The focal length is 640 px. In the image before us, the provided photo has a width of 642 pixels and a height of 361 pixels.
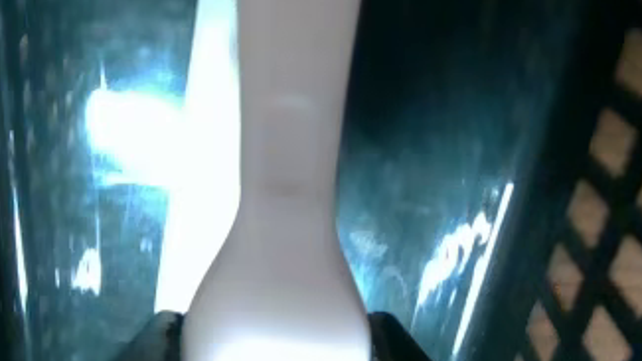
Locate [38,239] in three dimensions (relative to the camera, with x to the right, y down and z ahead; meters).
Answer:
(-0.060, 0.012, 0.132)

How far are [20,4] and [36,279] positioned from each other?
0.198 feet

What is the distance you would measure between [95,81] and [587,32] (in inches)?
3.45

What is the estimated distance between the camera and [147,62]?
11.2cm

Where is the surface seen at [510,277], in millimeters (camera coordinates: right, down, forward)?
(38, 19, 135)

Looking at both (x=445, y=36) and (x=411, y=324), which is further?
(x=411, y=324)

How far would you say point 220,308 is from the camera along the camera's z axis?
98 millimetres

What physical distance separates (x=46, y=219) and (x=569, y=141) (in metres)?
0.104

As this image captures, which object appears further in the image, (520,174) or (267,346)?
(520,174)

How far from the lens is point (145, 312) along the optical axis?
5.50 inches

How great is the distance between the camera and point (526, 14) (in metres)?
0.109

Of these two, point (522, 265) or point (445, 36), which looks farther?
point (522, 265)

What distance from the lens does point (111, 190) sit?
0.126m

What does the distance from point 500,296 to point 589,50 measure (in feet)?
0.175

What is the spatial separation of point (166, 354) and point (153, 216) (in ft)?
0.139

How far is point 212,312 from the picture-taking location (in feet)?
0.322

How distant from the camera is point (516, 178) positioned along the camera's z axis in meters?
0.124

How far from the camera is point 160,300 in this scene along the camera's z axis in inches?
5.36

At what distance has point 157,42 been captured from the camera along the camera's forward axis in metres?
0.111

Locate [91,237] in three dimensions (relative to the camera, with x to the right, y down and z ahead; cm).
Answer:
(-4.8, 1.2, 13.1)
